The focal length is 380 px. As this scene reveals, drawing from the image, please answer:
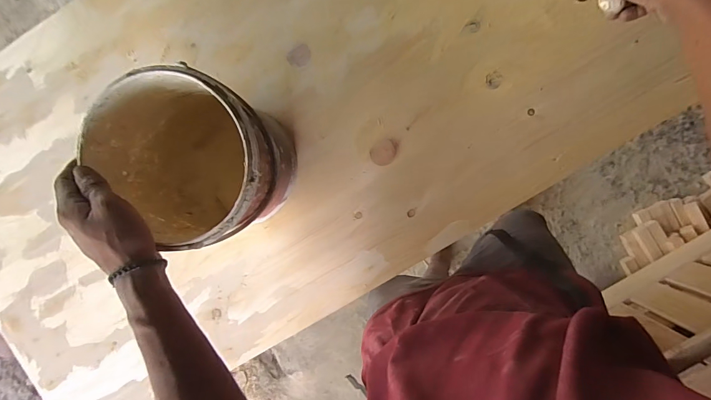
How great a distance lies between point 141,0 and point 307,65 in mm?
270

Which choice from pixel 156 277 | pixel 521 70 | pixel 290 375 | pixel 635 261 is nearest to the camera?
pixel 156 277

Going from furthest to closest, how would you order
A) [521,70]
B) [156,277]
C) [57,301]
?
[57,301]
[521,70]
[156,277]

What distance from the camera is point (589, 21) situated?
1.692 ft

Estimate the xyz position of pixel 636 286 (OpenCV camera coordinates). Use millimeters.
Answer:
(884, 273, 1147)

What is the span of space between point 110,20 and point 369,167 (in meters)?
0.444

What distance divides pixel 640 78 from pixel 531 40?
0.159 m

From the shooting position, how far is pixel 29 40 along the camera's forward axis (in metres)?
0.604

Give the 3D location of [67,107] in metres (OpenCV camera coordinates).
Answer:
(-0.436, -0.140, 0.595)

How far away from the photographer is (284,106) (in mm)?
558

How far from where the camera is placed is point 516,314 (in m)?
0.395

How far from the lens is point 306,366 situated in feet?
4.660

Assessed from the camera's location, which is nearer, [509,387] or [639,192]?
[509,387]

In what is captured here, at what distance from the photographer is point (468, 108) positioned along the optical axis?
0.539 metres

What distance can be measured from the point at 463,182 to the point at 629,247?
1097 mm

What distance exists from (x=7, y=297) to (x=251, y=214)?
49.5 cm

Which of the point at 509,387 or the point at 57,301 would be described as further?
the point at 57,301

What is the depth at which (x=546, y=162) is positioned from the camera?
0.534 metres

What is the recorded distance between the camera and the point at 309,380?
1.429 m

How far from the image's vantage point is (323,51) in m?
0.556

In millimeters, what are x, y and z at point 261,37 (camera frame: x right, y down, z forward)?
(-137, -239, 565)

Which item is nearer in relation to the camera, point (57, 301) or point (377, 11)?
point (377, 11)

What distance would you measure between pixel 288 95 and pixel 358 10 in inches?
6.15
